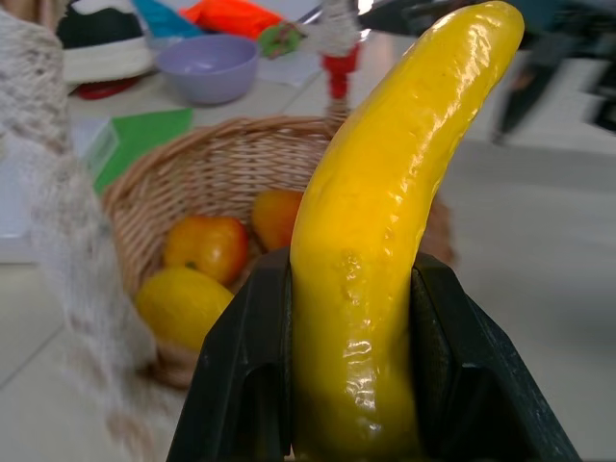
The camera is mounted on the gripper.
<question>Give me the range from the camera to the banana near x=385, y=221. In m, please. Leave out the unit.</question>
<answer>0.075</answer>
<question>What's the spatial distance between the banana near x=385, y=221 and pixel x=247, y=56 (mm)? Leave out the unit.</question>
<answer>533</answer>
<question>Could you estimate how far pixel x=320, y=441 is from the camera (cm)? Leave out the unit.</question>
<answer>6.6</answer>
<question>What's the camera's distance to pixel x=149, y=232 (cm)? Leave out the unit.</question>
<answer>26.8</answer>
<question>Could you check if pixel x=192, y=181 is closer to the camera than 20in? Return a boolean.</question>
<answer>True</answer>
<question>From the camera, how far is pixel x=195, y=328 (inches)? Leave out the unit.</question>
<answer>8.3</answer>
